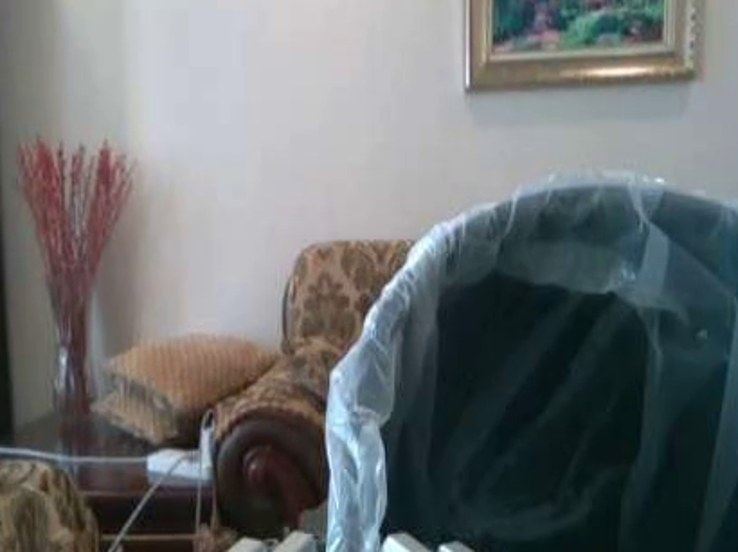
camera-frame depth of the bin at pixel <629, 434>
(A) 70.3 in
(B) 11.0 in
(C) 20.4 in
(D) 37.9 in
B
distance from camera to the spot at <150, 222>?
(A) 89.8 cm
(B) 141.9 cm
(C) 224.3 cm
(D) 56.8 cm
C
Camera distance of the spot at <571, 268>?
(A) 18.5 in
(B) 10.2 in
B
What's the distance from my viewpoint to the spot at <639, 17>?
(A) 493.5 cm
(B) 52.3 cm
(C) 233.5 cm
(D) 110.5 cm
C
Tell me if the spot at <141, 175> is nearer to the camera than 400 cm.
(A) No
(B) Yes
B
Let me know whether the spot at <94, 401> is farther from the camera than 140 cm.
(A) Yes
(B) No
A
